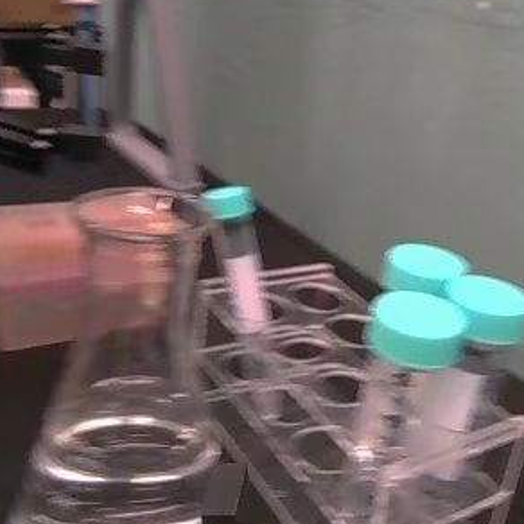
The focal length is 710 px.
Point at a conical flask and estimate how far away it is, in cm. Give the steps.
Pixel: (124, 454)
Edges: (54, 399), (211, 431)
Apparent size = √((211 − 54)² + (431 − 399)²) = 160 px
Real size ≈ 5.5 cm
Depth = focal length × real size / apparent size = 710 × 5.5 / 160 = 24.4 cm
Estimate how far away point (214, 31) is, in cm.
137.0
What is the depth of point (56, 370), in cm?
38.3
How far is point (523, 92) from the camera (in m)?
0.86
